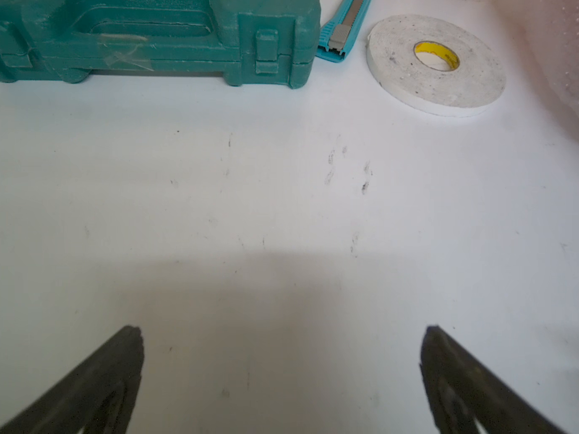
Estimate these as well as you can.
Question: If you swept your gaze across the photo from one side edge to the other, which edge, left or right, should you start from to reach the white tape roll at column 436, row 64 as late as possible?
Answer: left

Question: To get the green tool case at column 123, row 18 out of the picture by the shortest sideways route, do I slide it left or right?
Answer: left

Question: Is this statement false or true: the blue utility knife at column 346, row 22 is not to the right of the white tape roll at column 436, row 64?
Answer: true

